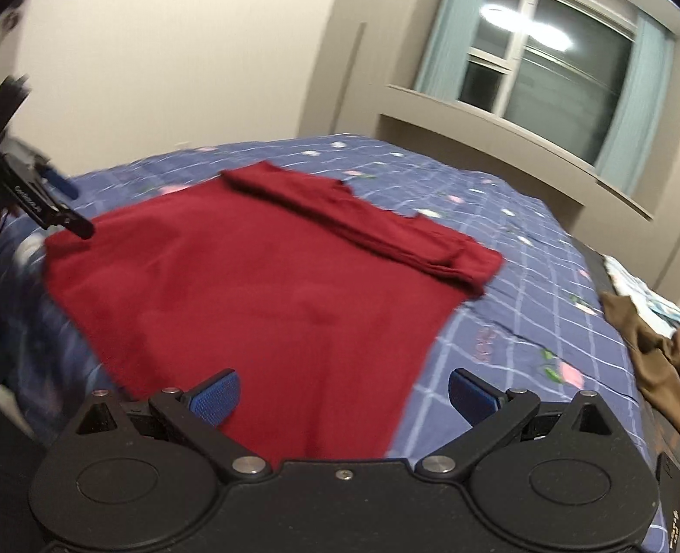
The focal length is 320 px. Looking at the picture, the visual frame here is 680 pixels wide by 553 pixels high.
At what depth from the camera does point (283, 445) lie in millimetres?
136

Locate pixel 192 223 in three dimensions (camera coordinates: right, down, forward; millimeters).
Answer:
(-157, -58, 316)

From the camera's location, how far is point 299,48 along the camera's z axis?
5.389 feet

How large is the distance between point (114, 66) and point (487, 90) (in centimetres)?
235.9

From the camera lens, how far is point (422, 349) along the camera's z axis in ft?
0.780

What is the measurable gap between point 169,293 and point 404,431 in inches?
7.51

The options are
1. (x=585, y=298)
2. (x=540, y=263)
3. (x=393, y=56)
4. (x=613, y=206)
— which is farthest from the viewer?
(x=393, y=56)

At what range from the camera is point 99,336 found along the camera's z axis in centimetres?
17.6

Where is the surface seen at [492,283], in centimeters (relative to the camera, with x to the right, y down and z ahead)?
(20.4, 0.8, 40.1)

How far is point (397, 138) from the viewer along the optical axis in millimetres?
1947

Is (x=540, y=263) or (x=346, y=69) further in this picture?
(x=346, y=69)

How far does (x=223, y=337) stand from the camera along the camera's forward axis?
19.3 cm

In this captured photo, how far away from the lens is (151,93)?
1.044 m

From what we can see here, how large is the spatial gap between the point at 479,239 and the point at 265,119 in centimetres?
165.2

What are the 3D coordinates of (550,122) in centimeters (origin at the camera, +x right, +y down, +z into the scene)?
(161.2, -121.4, 189.8)

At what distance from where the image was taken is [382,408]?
0.171 metres

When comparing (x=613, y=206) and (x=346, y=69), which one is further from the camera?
(x=346, y=69)

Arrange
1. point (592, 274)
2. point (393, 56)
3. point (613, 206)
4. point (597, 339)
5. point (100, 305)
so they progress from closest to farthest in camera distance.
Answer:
point (100, 305)
point (597, 339)
point (592, 274)
point (613, 206)
point (393, 56)

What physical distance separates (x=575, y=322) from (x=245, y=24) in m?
1.792

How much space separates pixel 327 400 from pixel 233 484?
12.1 cm

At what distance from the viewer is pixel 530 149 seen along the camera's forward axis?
1.485 m

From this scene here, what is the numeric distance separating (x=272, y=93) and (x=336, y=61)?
1.594ft

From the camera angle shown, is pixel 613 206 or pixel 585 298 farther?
pixel 613 206
